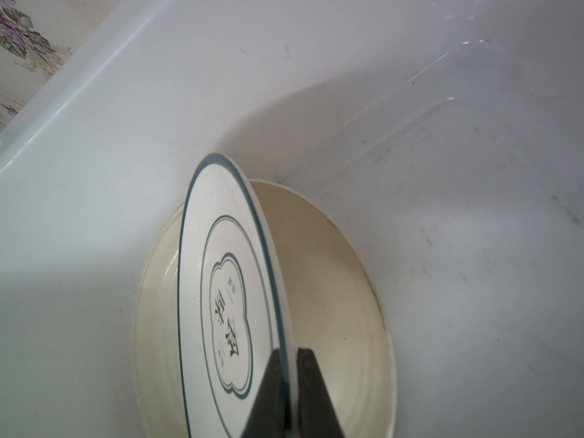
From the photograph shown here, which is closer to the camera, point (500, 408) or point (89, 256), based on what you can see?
point (500, 408)

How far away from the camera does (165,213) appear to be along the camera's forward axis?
19.8 cm

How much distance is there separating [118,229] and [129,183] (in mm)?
45

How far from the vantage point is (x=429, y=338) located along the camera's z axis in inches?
6.83

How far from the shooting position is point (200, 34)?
0.115 m

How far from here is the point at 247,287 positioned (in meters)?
0.129

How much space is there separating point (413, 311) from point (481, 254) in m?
0.055

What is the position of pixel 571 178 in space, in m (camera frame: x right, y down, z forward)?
(0.169, -0.023, 0.160)

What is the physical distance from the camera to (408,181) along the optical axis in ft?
0.634

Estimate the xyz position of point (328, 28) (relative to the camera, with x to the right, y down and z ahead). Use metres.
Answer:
(0.020, -0.096, 0.139)

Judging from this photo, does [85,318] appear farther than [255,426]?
Yes

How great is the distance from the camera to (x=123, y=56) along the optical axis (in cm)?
11.0

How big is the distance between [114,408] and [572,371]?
0.995ft

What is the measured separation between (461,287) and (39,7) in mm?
399

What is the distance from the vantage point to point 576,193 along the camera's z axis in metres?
0.159

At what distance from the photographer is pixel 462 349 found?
0.547ft

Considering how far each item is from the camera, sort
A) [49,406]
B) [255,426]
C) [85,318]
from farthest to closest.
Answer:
[85,318] > [49,406] > [255,426]
